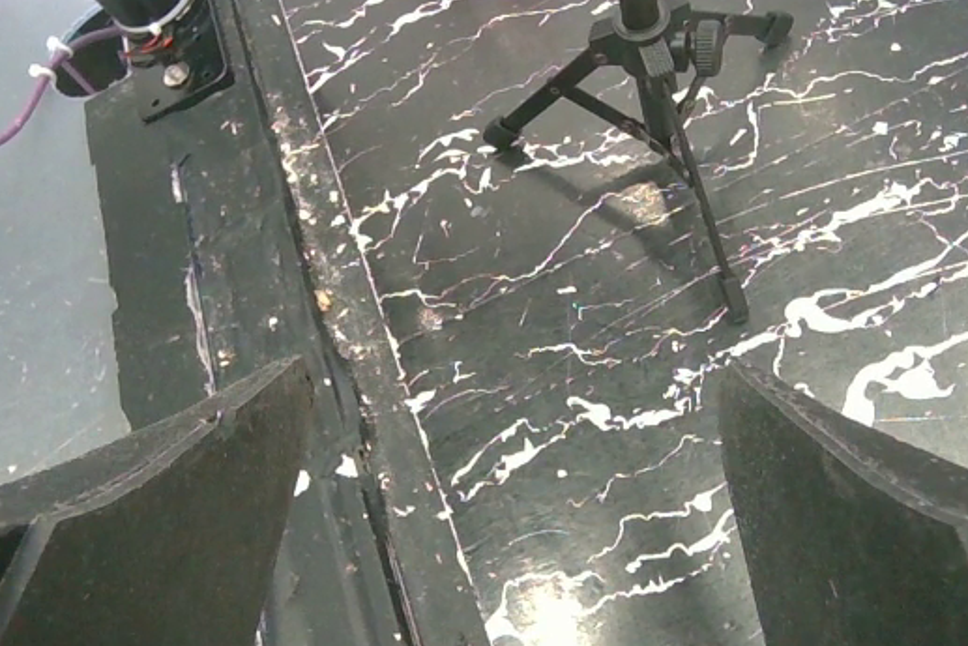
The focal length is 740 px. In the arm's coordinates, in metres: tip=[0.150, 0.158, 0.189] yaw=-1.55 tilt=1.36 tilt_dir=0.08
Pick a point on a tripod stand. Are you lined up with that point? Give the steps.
Tripod stand: at (660, 38)
Going straight down, the gripper lands at: (627, 522)
Gap right in the picture ≈ 0.037 m
Gap up in the picture ≈ 0.162 m
Picture right, in the arm's axes = (cos(yaw), sin(yaw)) = (cos(-1.55), sin(-1.55)) = (0.021, -1.000)
Picture up, in the arm's axes = (-sin(yaw), cos(yaw)) = (1.000, 0.021)
Move = gap right × picture right + gap up × picture up = 0.037 × (0.021, -1.000) + 0.162 × (1.000, 0.021) = (0.163, -0.034) m
Target = tip + move = (0.150, 0.158) + (0.163, -0.034) = (0.313, 0.124) m
Distance to move = √(0.163² + (-0.034)²) = 0.167 m
Lined up (within 0.02 m)? 0.167 ≥ 0.02, so no
